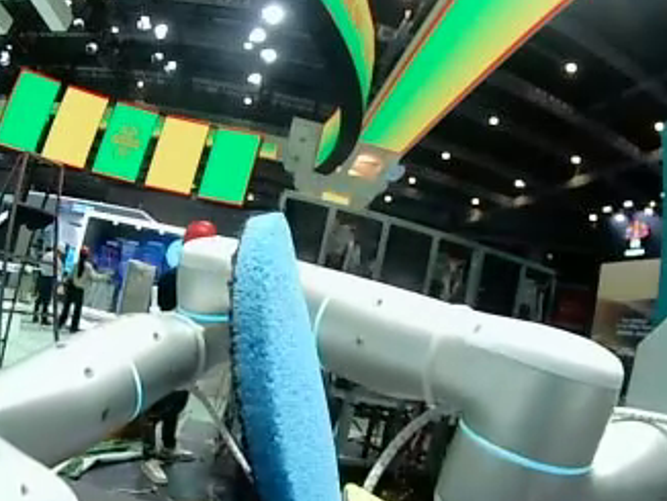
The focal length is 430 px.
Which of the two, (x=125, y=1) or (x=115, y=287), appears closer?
(x=125, y=1)

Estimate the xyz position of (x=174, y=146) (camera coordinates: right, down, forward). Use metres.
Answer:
(-2.762, -1.916, 7.161)

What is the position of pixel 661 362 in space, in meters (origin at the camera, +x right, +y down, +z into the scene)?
(0.391, 0.115, 0.394)

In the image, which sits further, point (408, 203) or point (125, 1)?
point (408, 203)

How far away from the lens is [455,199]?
7597 millimetres

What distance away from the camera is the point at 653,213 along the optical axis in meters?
6.116

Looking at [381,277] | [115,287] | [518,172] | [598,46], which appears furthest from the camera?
[518,172]

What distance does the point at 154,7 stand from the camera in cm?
520.7

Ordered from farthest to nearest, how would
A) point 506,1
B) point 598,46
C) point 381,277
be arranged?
point 598,46
point 506,1
point 381,277

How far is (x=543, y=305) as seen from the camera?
8.036 ft

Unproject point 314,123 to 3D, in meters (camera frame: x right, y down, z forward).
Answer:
(-0.341, -2.202, 7.272)

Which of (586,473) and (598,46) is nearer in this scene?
(586,473)

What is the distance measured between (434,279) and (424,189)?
5.472 m

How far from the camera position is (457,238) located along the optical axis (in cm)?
243.9

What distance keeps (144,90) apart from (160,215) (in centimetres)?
243.5

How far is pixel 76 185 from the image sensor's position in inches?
271.50

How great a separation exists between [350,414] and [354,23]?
4.207 meters

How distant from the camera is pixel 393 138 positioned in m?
6.522

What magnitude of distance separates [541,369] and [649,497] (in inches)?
7.90

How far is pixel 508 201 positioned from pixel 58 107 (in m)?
8.252

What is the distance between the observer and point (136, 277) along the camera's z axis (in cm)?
644.8

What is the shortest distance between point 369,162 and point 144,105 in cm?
419.0

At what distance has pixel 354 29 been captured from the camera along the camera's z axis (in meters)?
4.578
